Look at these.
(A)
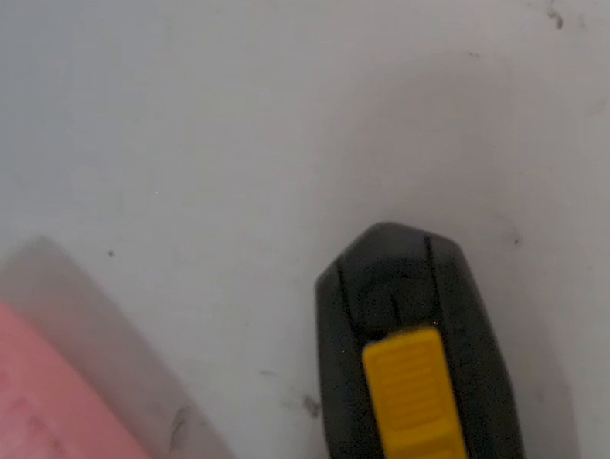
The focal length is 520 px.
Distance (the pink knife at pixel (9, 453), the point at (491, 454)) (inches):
3.1
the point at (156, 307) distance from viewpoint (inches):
4.3
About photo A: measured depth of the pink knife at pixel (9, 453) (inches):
4.0
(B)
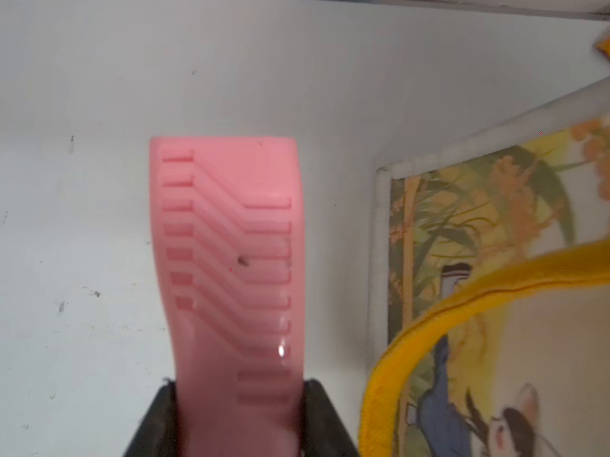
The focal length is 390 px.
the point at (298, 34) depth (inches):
13.9
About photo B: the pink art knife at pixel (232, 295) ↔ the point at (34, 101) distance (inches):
11.8
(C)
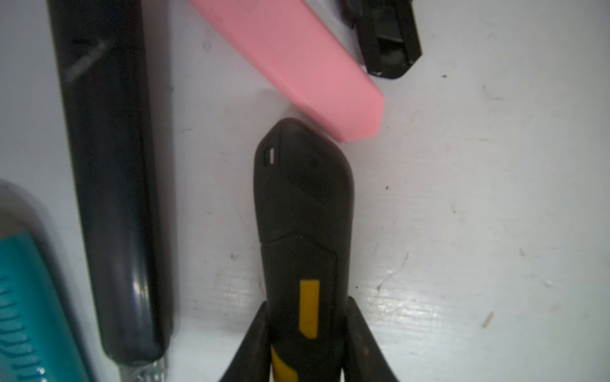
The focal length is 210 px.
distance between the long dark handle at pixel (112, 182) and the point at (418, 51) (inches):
4.5
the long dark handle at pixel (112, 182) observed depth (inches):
2.9
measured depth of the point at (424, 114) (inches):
3.3
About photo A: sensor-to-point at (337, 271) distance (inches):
3.6
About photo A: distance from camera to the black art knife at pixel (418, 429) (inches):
3.4
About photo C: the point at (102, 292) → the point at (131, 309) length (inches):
0.5
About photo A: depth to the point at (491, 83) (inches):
3.7
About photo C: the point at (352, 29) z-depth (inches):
3.2
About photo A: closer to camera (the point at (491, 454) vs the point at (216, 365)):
point at (491, 454)
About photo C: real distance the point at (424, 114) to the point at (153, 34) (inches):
4.2
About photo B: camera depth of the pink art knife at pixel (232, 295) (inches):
3.2
